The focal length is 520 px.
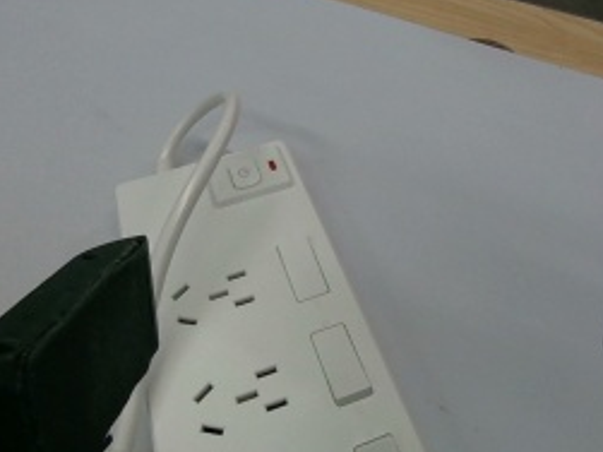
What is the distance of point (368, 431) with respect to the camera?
0.17 meters

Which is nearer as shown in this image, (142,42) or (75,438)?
(75,438)

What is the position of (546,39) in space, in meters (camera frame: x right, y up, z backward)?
(0.180, 0.137, -0.370)

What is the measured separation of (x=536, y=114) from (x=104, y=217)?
24.6 cm

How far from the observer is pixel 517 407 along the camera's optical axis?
0.654 feet

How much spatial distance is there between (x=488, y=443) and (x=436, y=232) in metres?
0.10

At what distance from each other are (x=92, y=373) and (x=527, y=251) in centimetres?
21.5

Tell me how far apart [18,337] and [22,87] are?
0.33 m

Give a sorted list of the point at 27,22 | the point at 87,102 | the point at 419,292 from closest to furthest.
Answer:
the point at 419,292, the point at 87,102, the point at 27,22

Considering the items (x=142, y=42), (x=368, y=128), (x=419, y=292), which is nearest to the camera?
(x=419, y=292)

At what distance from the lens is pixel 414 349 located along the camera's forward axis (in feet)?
0.71

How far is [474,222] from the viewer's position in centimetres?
25.4

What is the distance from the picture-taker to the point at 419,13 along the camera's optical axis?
0.40 meters

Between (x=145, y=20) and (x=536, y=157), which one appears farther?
(x=145, y=20)

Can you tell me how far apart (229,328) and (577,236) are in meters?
0.17

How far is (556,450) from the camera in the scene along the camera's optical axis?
0.19 meters

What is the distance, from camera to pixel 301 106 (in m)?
0.31

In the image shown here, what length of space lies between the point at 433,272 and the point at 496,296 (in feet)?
0.10

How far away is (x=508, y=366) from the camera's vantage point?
0.21m

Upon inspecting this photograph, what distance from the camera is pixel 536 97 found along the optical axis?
30.3 centimetres

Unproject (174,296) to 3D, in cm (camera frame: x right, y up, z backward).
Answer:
(-5.0, -2.8, -21.3)

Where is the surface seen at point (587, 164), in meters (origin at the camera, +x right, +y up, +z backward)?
(0.154, 0.033, -0.270)

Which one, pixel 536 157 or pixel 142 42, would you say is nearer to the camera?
pixel 536 157
